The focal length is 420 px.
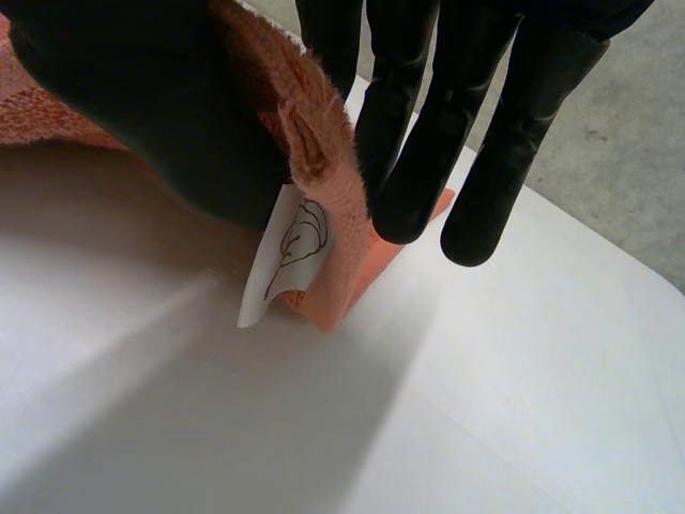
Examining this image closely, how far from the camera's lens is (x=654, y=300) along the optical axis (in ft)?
1.61

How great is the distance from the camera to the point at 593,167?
1.969 ft

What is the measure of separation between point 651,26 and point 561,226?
26.7 centimetres

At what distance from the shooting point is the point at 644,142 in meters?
0.56

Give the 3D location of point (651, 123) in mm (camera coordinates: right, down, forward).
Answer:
(414, -172, 553)

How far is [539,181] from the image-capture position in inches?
25.02

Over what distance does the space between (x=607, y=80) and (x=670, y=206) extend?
0.19 metres

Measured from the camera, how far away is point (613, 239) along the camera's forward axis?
0.62 m

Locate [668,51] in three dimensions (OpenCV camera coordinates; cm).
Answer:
(41.2, -25.2, 52.2)

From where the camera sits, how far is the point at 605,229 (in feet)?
2.03

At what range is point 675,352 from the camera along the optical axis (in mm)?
386

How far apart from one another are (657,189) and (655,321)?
24.5cm

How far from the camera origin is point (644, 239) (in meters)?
0.60

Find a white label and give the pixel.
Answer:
(287, 252)

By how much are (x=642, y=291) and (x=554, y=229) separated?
120 millimetres
